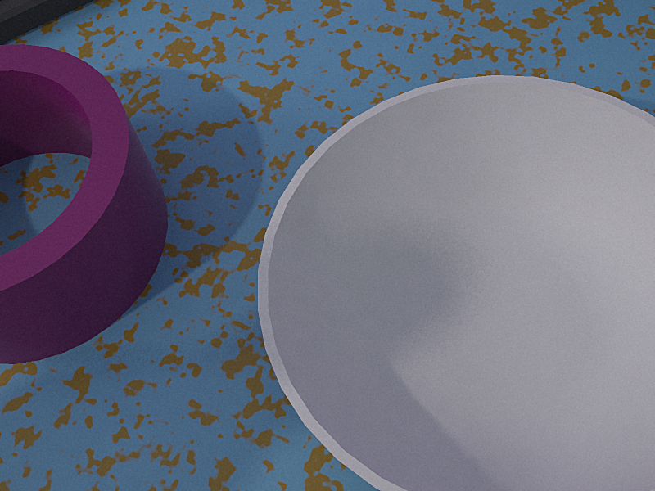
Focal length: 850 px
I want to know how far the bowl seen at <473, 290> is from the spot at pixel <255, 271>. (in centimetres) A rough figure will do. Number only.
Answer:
8
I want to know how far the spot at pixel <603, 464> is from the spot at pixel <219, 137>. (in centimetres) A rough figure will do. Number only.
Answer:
18
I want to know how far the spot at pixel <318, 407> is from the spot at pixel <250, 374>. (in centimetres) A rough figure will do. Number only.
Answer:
5
